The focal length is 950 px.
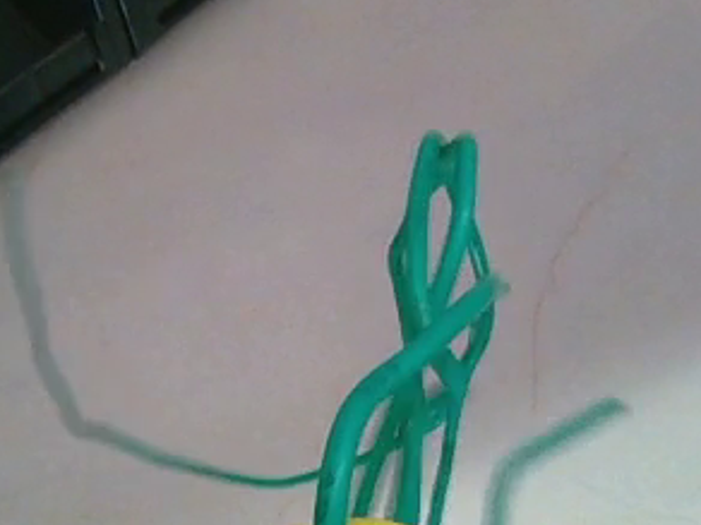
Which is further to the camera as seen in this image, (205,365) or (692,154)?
(692,154)

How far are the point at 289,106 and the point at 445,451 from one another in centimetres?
17.8

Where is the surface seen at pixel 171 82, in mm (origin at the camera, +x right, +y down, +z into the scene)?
(-83, -83, 431)

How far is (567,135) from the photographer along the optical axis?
526 mm

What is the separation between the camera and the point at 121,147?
41.2 cm

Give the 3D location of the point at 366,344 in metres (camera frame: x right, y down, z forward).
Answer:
(0.007, 0.037, 0.437)

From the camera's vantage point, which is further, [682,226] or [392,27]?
[682,226]

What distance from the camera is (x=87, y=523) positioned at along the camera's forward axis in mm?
364

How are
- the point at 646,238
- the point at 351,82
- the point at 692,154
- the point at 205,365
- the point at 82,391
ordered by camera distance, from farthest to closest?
the point at 692,154, the point at 646,238, the point at 351,82, the point at 205,365, the point at 82,391

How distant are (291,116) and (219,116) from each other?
37 millimetres

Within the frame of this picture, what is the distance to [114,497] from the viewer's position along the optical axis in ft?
1.219

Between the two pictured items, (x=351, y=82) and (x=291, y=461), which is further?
(x=351, y=82)

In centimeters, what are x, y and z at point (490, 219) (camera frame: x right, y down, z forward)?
(7.2, -2.3, 48.8)

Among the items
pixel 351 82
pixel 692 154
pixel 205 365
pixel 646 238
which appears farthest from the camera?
pixel 692 154

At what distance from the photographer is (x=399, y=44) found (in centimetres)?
49.4

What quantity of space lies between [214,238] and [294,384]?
0.241 ft

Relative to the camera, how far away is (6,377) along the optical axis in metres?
0.366

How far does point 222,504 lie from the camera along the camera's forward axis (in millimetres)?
389

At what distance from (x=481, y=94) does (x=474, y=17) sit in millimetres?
48

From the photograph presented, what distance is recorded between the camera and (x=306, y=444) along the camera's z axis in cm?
41.2

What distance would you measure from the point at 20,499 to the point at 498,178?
28.0 centimetres

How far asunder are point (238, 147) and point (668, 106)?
0.913 feet

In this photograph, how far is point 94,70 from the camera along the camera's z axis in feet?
1.259
